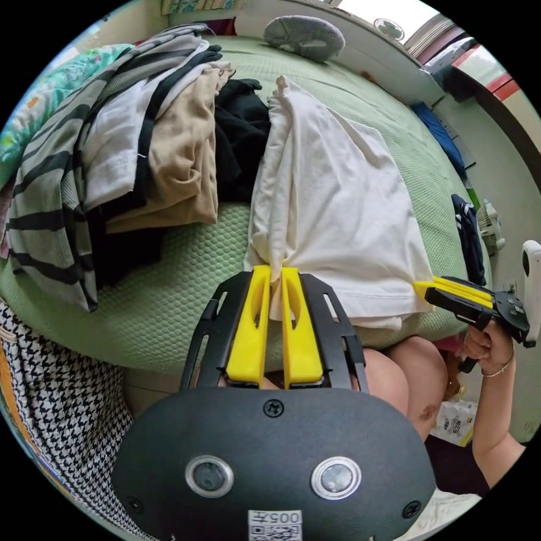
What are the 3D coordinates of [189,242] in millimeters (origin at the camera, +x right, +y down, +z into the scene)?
(-75, -27, 149)

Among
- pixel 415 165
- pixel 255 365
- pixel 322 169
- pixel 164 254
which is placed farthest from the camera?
pixel 415 165

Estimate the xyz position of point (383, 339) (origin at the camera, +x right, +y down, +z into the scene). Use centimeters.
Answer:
(15.2, 9.2, 19.0)

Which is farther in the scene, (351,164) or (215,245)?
(351,164)

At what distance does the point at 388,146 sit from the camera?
272 mm

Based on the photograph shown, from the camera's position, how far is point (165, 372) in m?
0.151

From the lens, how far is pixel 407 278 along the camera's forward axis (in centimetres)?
18.7

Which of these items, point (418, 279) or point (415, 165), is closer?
point (418, 279)

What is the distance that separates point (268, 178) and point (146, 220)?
117 millimetres

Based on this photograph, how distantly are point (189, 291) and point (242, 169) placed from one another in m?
0.124

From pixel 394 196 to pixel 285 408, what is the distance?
11.94 inches

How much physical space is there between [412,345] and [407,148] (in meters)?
0.493

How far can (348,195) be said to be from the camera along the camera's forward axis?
7.51 inches

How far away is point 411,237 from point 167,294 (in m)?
0.311

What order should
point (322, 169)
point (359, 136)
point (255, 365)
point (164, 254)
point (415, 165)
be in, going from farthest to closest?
point (415, 165), point (359, 136), point (322, 169), point (164, 254), point (255, 365)

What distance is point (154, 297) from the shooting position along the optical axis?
0.134 metres

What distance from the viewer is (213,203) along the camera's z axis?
125mm

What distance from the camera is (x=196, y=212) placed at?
116mm

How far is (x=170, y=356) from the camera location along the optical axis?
5.48 inches

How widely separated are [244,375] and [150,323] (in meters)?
0.122

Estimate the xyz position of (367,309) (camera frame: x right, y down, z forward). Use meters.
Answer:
(0.108, 0.043, 0.169)

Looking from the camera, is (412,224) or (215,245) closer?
(215,245)

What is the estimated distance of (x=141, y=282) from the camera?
13.2 cm
